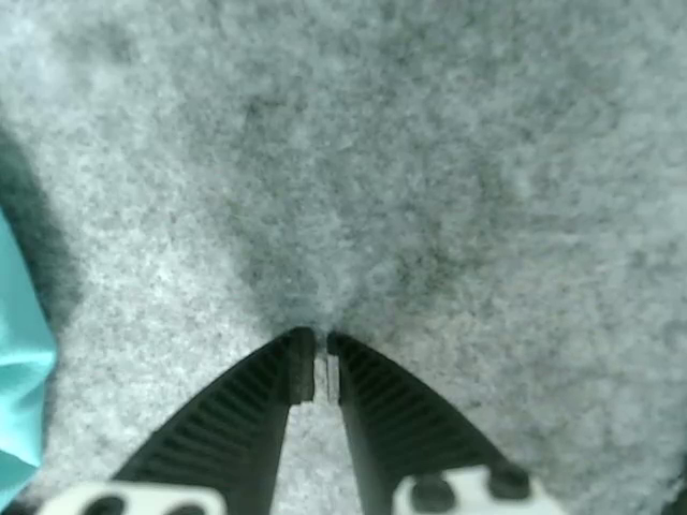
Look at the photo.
Straight-line distance, the spot at [219, 420] to the teal shirt located at [23, 353]: 6.0 cm.
The teal shirt located at [23, 353] has a depth from the camera of 12.2 cm.
The Euclidean distance from the spot at [260, 243] to the spot at [174, 388] measures 5.5 cm.
Measured from the camera, the spot at [174, 388] is 15.3 cm away.
The distance between the camera and the spot at [219, 420] comes out to 9.7 cm.
The actual distance between the spot at [286, 364] and the spot at [302, 207] is close to 4.3 cm.
The depth of the spot at [302, 207] is 13.4 cm.
